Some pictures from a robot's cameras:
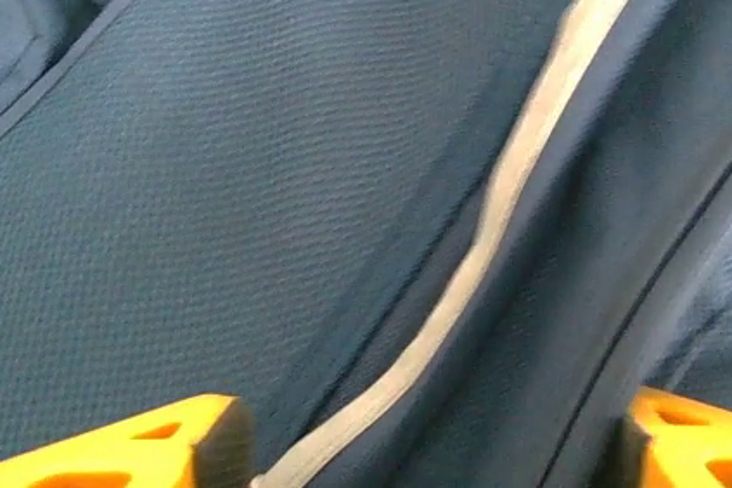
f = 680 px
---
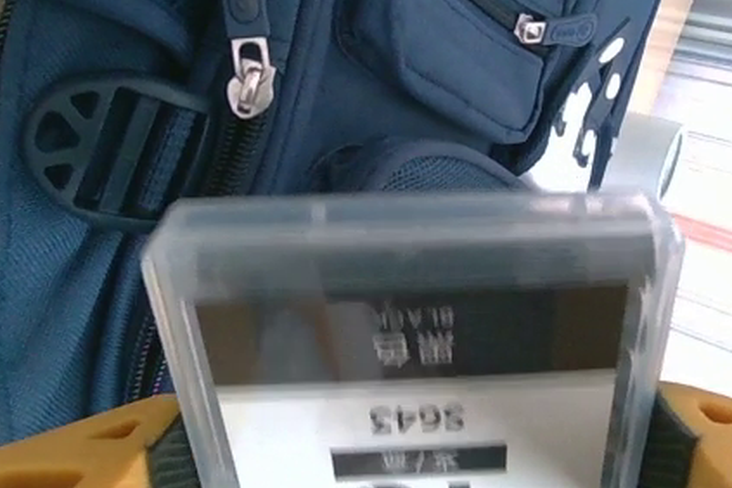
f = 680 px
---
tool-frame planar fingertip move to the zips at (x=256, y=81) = Left 3 cm, then up 3 cm.
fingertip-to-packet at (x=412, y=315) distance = 3 cm.
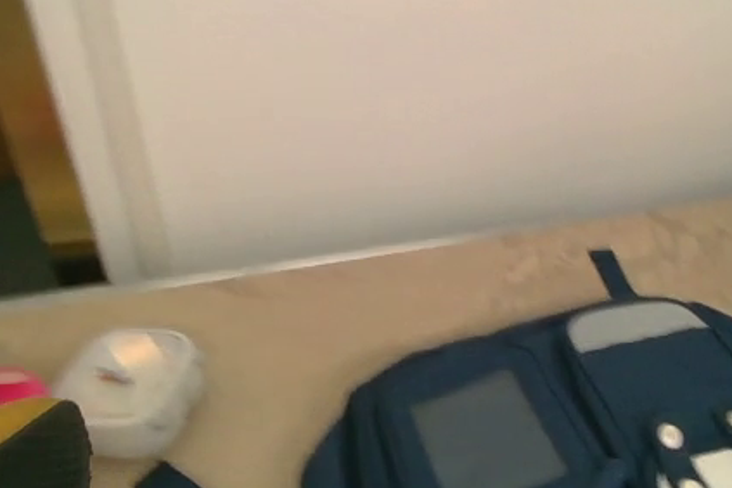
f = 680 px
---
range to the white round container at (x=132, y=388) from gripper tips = 44 cm.
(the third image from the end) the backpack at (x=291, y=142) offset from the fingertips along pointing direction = 7 cm.
